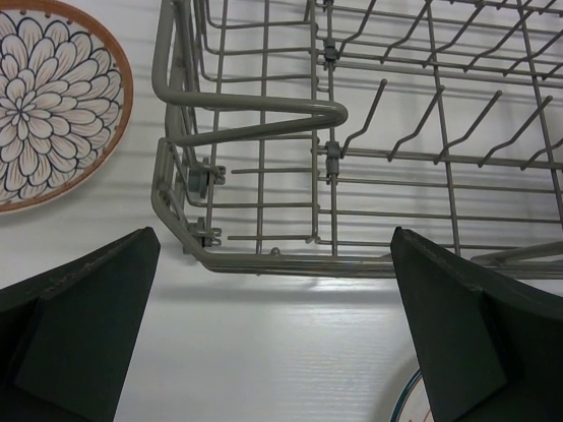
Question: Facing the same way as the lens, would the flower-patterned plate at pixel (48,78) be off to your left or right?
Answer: left

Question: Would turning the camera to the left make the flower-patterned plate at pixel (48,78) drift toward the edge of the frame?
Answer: no

